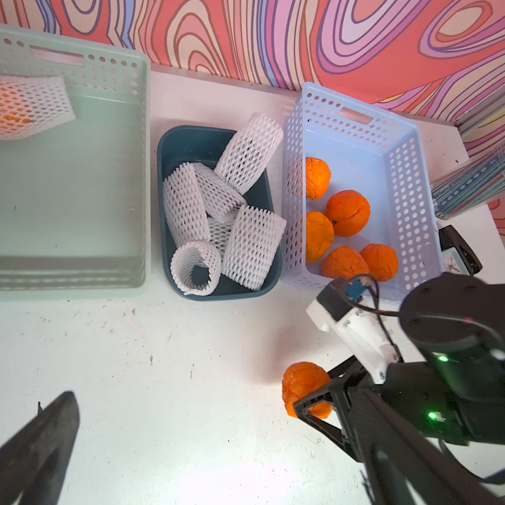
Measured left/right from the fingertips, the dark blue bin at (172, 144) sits 63 millimeters left.
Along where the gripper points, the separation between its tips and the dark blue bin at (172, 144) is 383 millimeters.
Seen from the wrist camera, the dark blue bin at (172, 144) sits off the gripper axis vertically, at 26 millimeters up.
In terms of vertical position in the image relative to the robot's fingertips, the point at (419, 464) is further down.
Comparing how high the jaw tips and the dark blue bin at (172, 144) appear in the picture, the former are lower.
